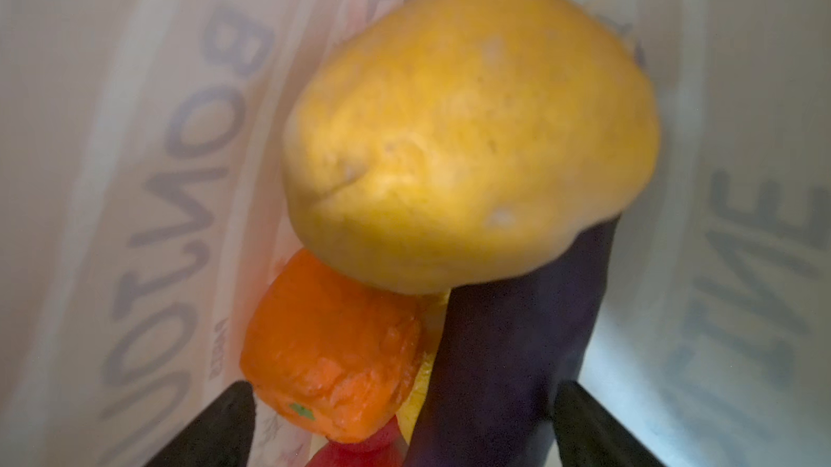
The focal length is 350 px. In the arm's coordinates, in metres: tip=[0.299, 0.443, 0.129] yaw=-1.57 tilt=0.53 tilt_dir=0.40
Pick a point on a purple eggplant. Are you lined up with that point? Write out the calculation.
Purple eggplant: at (519, 328)
Going straight down, the gripper lands at: (412, 369)
Error right in the picture ≈ 0.031 m
Error up in the picture ≈ 0.018 m
Picture right, in the arm's axes = (cos(yaw), sin(yaw)) = (cos(-1.57), sin(-1.57)) = (0.001, -1.000)
Picture up, in the arm's axes = (-sin(yaw), cos(yaw)) = (1.000, 0.001)
Move = error right × picture right + error up × picture up = 0.031 × (0.001, -1.000) + 0.018 × (1.000, 0.001) = (0.018, -0.031) m
Target = tip + move = (0.299, 0.443) + (0.018, -0.031) = (0.317, 0.412) m
Distance to move = √(0.018² + (-0.031)²) = 0.036 m
Lined up (within 0.02 m)? 0.036 ≥ 0.02, so no
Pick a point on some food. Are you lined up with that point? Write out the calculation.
Food: at (332, 339)
Going straight down, the gripper lands at: (412, 369)
Error right in the picture ≈ -0.024 m
Error up in the picture ≈ 0.010 m
Picture right, in the arm's axes = (cos(yaw), sin(yaw)) = (cos(-1.57), sin(-1.57)) = (0.001, -1.000)
Picture up, in the arm's axes = (-sin(yaw), cos(yaw)) = (1.000, 0.001)
Move = error right × picture right + error up × picture up = -0.024 × (0.001, -1.000) + 0.010 × (1.000, 0.001) = (0.010, 0.024) m
Target = tip + move = (0.299, 0.443) + (0.010, 0.024) = (0.309, 0.467) m
Distance to move = √(0.010² + 0.024²) = 0.026 m
Lined up (within 0.02 m)? 0.026 ≥ 0.02, so no
